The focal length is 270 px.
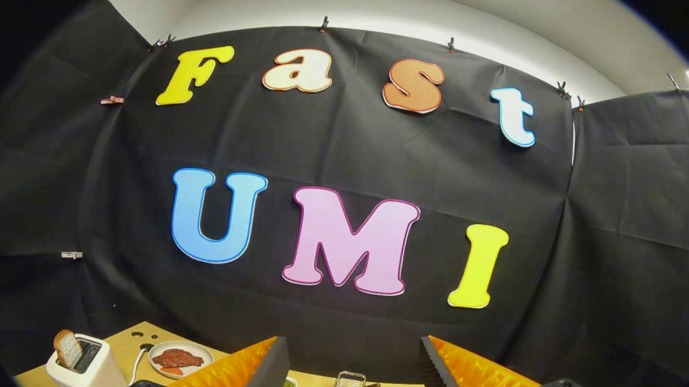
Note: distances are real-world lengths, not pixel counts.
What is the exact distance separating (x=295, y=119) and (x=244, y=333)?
2.502ft

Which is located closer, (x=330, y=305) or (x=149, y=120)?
(x=330, y=305)

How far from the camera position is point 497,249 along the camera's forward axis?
2.339 ft

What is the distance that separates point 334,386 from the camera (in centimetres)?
54.9

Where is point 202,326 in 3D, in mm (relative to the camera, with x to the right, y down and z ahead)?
(-475, 468, 687)

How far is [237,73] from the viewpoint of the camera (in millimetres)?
818

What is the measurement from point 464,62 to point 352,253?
36.99 inches

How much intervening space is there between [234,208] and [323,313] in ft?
1.400

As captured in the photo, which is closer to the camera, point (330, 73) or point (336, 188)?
point (336, 188)

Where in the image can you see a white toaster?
(87, 375)

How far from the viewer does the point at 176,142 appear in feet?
2.539

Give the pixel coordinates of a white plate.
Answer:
(181,358)

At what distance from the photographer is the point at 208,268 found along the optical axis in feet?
2.341

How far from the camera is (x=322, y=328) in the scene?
2.210ft

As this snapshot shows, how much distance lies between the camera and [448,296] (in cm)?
69.3

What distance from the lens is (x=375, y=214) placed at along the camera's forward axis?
0.729m

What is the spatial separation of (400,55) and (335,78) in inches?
11.47

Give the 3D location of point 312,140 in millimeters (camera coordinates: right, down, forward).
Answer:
(-93, -180, 777)
